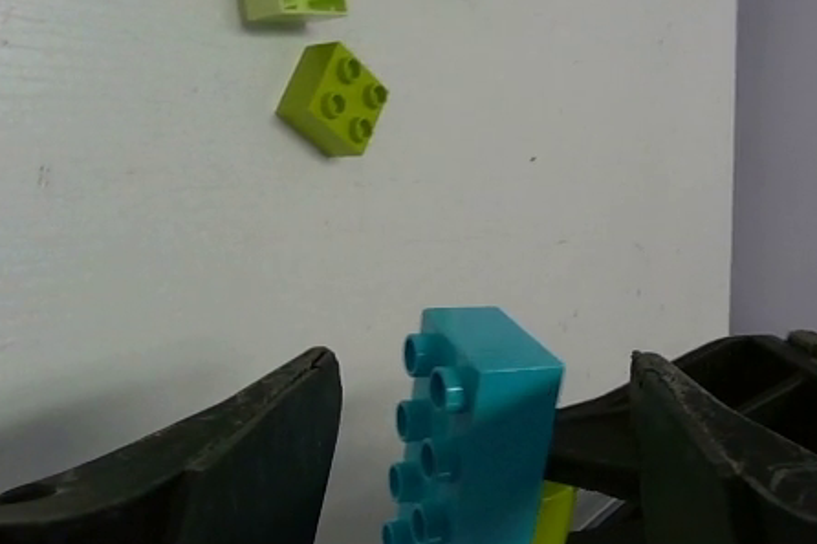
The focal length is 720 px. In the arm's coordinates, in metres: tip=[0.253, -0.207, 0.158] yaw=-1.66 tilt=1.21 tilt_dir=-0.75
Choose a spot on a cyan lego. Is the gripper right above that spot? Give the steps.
Cyan lego: at (475, 425)
Going straight down, the gripper lands at: (482, 366)
Error right in the image ≈ -0.010 m
Error up in the image ≈ -0.010 m
Image right, in the arm's axes = (cos(yaw), sin(yaw)) = (cos(-1.66), sin(-1.66)) = (-0.089, -0.996)
Image up, in the arm's axes = (-sin(yaw), cos(yaw)) = (0.996, -0.089)
Move = error right × image right + error up × image up = -0.010 × (-0.089, -0.996) + (-0.010) × (0.996, -0.089) = (-0.009, 0.011) m
Target = tip + move = (0.253, -0.207) + (-0.009, 0.011) = (0.244, -0.196) m
Length of the move = √((-0.009)² + 0.011²) = 0.014 m
Lined up (within 0.02 m)? 0.014 < 0.02, so yes
